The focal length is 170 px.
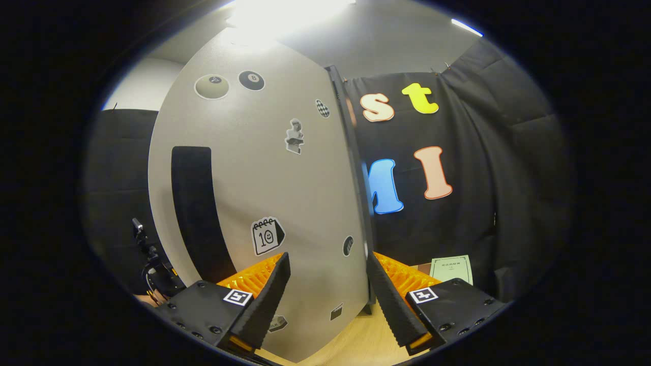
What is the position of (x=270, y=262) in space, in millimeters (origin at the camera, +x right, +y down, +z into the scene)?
(-48, 73, 119)

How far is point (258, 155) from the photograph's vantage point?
0.568ft

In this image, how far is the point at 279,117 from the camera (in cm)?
20.1

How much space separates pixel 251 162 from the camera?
0.165m

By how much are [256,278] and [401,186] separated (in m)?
0.740

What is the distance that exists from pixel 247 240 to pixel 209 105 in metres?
0.172

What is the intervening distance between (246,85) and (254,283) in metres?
0.246

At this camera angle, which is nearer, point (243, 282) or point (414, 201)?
point (243, 282)

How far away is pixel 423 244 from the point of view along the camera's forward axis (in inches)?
25.64

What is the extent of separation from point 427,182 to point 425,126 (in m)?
0.322

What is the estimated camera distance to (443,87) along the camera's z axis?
0.579 metres

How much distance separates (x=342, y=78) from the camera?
0.819 m

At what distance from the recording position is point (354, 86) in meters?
0.790

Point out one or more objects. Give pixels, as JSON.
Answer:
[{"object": "black handle strip", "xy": [196, 213]}, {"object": "pale printed card", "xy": [451, 269]}]

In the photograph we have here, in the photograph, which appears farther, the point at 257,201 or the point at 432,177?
the point at 432,177

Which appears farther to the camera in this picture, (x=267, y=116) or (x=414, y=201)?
(x=414, y=201)

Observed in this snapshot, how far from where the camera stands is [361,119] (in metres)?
0.776

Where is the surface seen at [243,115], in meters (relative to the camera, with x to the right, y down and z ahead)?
(-0.098, -0.095, 0.157)
